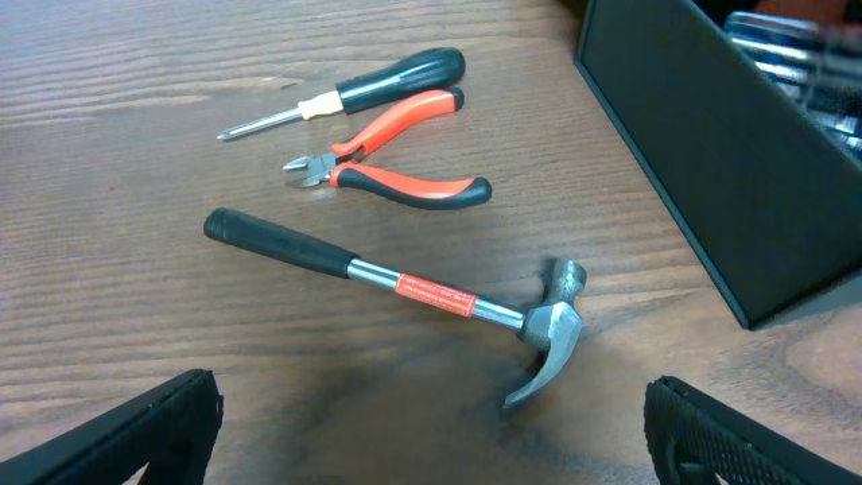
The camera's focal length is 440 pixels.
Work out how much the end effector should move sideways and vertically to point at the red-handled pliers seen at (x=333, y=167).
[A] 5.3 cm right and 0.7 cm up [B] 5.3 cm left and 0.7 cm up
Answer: B
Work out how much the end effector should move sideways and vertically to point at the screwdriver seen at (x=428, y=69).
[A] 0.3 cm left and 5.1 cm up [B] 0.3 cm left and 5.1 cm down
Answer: A
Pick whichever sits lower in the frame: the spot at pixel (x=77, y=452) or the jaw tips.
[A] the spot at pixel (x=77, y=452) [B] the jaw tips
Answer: A
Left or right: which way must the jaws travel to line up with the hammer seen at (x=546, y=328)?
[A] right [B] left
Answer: A
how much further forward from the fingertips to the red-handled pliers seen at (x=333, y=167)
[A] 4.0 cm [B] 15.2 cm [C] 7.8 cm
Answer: B
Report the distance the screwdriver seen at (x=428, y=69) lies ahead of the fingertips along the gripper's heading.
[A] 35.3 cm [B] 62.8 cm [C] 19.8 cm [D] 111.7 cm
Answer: C
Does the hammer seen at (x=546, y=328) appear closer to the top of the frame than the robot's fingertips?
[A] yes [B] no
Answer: A
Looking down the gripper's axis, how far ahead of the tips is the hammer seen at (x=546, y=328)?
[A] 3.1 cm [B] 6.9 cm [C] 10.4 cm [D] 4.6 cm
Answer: B
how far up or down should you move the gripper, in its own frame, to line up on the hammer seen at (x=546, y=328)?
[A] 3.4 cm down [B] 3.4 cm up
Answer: A
